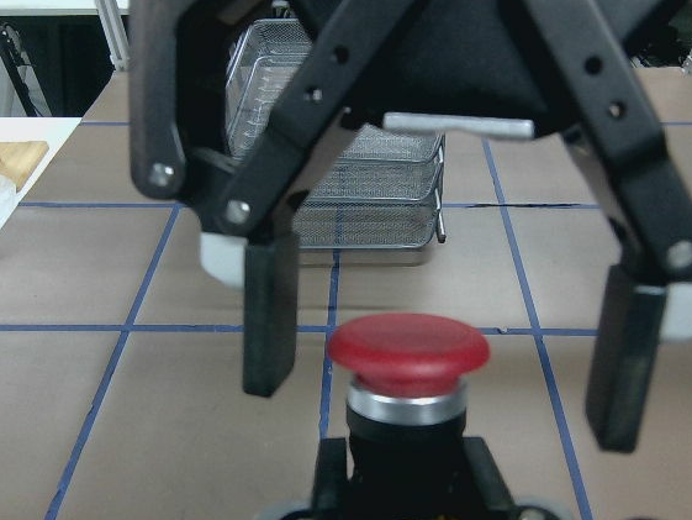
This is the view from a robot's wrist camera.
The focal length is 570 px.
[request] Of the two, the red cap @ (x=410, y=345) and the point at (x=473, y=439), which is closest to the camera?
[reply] The red cap @ (x=410, y=345)
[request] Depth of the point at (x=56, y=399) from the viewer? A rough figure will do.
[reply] About 606 mm
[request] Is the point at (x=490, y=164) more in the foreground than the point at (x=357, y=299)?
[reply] No
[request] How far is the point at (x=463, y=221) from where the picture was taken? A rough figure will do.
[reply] About 809 mm
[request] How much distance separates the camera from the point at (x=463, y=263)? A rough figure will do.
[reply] About 744 mm
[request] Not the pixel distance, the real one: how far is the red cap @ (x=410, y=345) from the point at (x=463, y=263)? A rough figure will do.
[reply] About 629 mm
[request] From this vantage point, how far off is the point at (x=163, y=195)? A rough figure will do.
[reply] About 134 mm
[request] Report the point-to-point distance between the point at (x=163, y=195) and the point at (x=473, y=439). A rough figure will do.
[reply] About 101 mm
